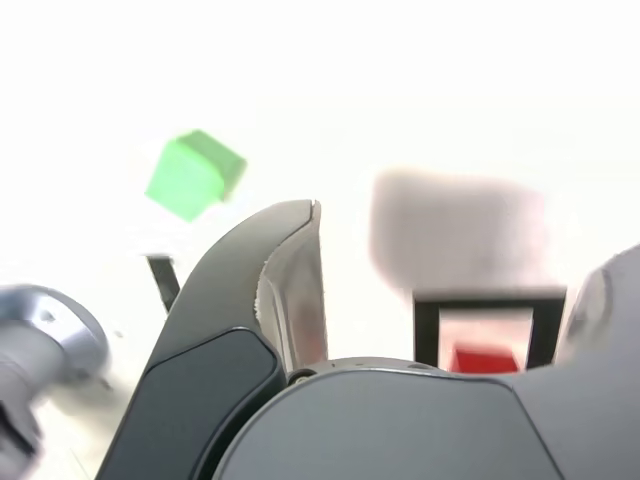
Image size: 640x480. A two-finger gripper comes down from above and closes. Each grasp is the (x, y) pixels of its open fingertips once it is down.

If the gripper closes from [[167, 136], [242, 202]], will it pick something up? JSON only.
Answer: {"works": true}

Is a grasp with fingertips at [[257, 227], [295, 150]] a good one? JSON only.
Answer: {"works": false, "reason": "misses"}

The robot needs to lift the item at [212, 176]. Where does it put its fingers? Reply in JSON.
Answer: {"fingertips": [[163, 143], [250, 199]]}

